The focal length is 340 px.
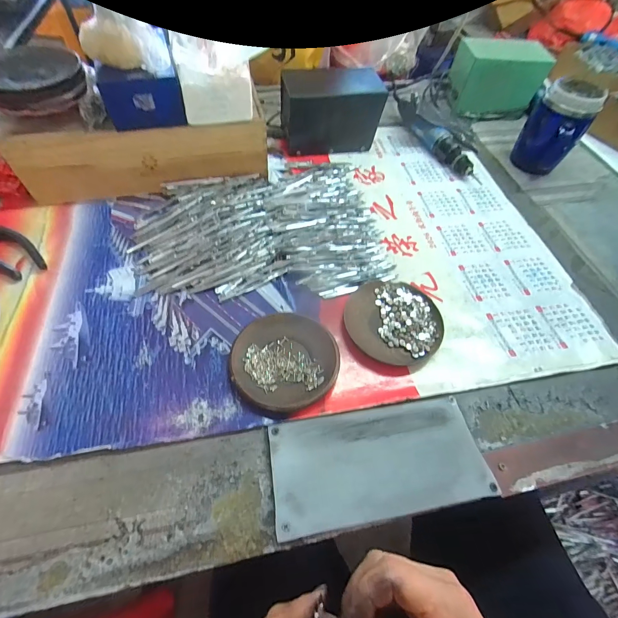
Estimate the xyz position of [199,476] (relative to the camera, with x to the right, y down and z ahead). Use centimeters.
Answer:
(-9.9, 15.3, 30.6)

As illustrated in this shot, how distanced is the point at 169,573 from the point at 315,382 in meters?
0.197

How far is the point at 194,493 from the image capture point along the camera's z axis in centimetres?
29.8

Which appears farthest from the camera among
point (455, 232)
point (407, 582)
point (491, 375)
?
point (455, 232)

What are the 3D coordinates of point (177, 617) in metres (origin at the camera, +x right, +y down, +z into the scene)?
(-0.297, 0.693, 0.755)

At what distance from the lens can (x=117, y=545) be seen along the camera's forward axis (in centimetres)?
27.4

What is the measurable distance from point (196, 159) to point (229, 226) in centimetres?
13.1

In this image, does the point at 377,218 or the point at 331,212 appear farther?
the point at 377,218

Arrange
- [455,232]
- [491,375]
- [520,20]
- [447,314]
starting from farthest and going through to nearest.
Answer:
[520,20] → [455,232] → [447,314] → [491,375]

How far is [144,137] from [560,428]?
60.7 cm

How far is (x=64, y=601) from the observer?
0.253 metres

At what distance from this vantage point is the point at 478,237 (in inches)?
20.24

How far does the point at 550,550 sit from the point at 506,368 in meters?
0.238

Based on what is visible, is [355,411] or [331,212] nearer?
[355,411]

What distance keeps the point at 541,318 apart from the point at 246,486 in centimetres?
40.6

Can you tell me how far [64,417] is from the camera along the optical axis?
0.327 meters

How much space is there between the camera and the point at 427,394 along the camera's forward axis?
0.360 metres

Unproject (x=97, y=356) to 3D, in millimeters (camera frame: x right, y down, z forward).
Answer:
(-232, 52, 368)

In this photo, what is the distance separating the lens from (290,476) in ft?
0.991

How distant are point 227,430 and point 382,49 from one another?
33.40 inches

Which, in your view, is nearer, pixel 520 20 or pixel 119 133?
pixel 119 133

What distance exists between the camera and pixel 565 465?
32.5cm

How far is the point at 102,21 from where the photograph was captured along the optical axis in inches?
14.05
